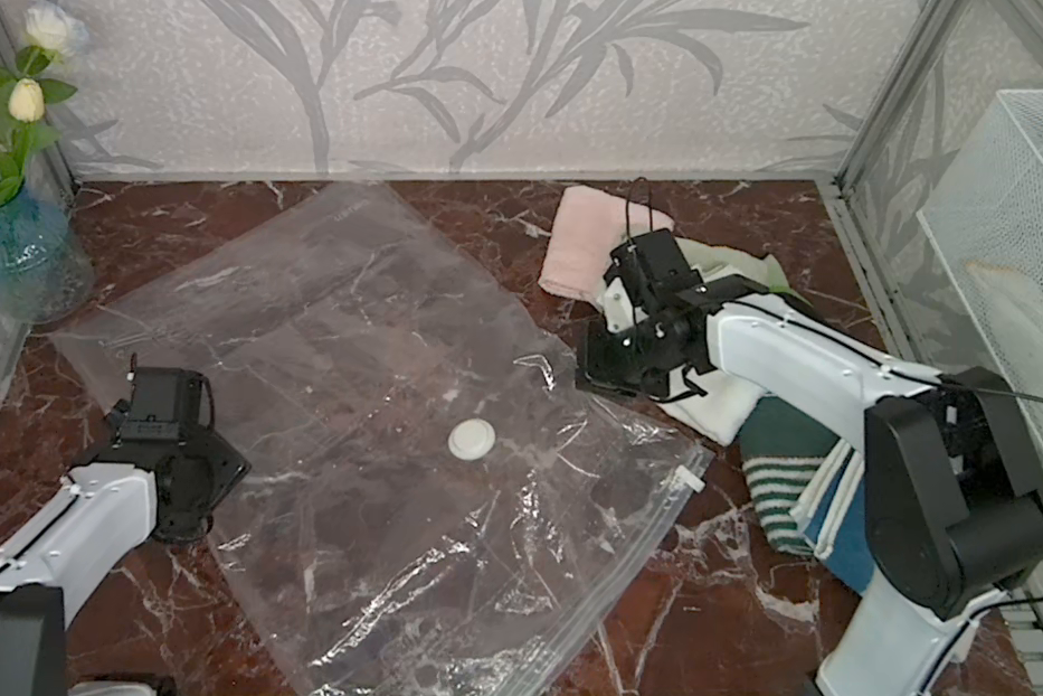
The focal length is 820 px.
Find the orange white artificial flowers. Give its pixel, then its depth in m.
(3, 105), 0.911 m
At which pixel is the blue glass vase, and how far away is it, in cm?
(21, 251), 98.6 cm
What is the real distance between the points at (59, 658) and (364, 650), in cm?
42.4
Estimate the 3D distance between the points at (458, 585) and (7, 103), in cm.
71.5
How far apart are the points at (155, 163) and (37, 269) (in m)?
0.308
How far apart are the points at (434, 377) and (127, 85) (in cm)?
58.7
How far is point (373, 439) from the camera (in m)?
0.967
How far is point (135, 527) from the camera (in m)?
0.606
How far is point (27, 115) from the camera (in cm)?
91.0
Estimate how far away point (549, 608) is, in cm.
83.1
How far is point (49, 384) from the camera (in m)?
1.016
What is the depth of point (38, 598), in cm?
44.6
